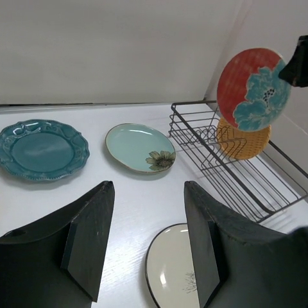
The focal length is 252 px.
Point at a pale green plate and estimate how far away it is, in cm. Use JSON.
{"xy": [140, 147], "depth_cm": 70.9}
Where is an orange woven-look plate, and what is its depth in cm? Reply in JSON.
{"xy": [243, 141], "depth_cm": 76.8}
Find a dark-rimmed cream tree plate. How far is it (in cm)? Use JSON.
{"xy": [175, 269], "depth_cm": 48.1}
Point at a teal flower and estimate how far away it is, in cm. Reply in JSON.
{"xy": [252, 88], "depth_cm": 65.1}
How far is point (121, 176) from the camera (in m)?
0.614
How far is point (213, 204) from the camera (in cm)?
10.3
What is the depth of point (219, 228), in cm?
7.6
